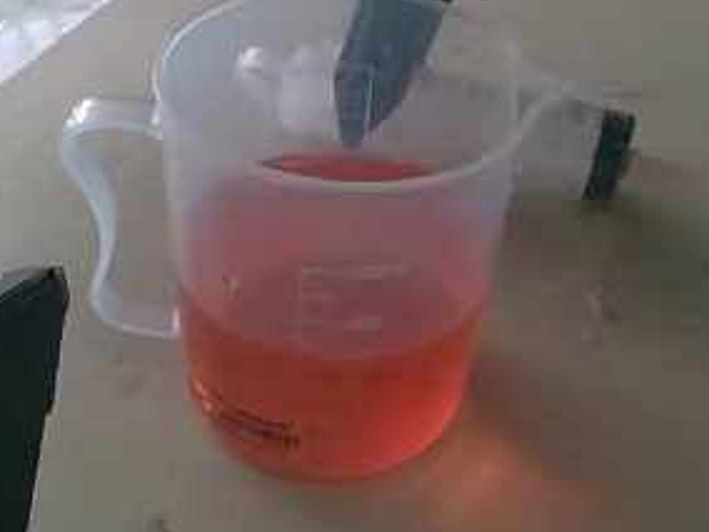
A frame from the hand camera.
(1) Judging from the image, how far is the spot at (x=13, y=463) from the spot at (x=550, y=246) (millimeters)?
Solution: 267
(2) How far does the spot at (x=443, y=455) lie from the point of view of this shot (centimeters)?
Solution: 26.5
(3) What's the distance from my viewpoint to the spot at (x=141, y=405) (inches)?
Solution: 10.7
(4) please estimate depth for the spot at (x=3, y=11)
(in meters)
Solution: 0.434
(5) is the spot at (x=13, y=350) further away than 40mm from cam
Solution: yes
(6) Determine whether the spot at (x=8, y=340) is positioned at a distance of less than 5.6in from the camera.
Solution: yes
